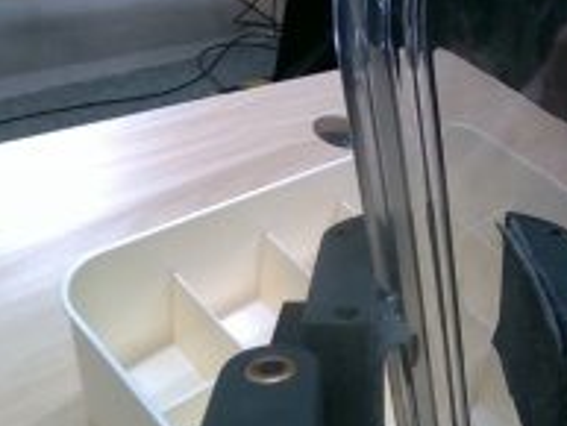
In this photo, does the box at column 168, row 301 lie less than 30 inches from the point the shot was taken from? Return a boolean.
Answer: True
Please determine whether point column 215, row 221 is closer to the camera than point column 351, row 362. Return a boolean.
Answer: False
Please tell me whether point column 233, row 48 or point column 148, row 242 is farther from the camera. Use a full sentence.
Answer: Of point column 233, row 48 and point column 148, row 242, the one with the larger depth is point column 233, row 48.
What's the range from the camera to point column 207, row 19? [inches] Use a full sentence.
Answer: The distance from the camera to point column 207, row 19 is 79.7 inches.
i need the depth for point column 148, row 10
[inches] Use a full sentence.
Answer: Point column 148, row 10 sits 74.2 inches from the camera.
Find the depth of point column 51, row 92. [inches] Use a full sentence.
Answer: The range from the camera to point column 51, row 92 is 67.7 inches.
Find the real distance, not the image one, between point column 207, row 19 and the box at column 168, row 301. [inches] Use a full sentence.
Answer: The vector from point column 207, row 19 to the box at column 168, row 301 has a length of 71.7 inches.
